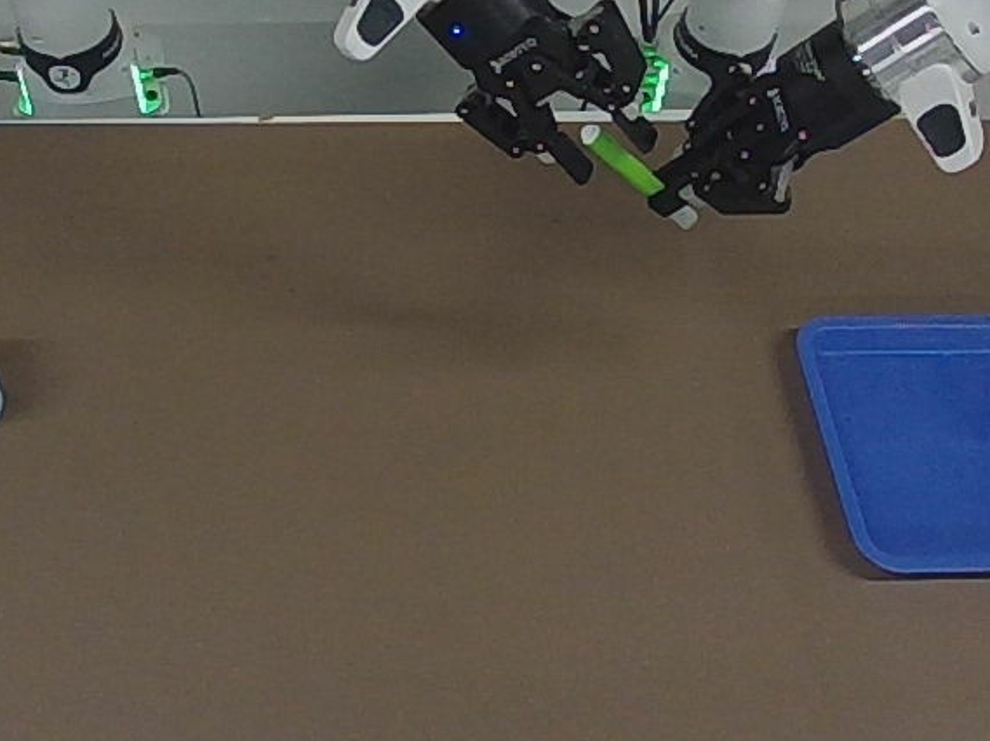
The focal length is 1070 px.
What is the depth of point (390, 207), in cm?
116.7
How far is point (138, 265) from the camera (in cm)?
111.3
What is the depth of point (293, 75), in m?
2.003
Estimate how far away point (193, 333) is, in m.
1.068
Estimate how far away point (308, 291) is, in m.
1.100
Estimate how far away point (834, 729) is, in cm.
85.3
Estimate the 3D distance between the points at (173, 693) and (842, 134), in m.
0.655
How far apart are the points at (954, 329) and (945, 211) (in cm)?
18.3
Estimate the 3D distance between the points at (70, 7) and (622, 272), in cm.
69.4
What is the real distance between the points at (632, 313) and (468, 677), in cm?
41.0
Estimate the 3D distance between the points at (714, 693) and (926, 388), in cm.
38.7
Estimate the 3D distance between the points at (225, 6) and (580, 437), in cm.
118.3
